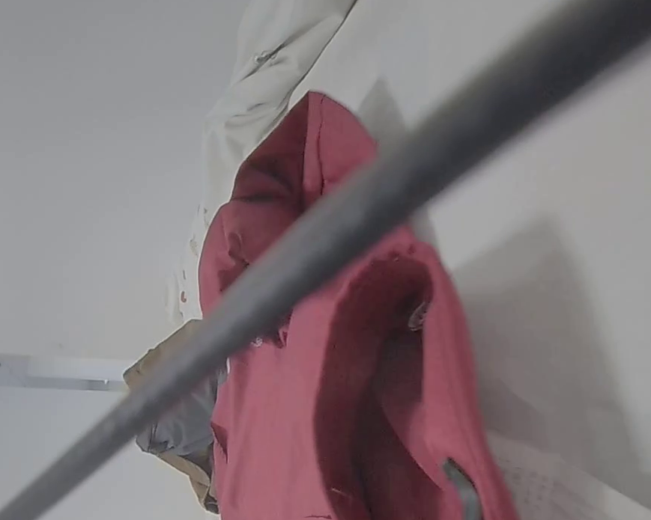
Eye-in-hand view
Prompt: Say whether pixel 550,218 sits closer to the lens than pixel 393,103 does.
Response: Yes

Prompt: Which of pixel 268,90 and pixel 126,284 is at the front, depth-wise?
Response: pixel 268,90

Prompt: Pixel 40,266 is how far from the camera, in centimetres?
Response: 158.1

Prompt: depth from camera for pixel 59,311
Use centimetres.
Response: 190.2

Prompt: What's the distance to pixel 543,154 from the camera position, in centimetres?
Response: 10.1

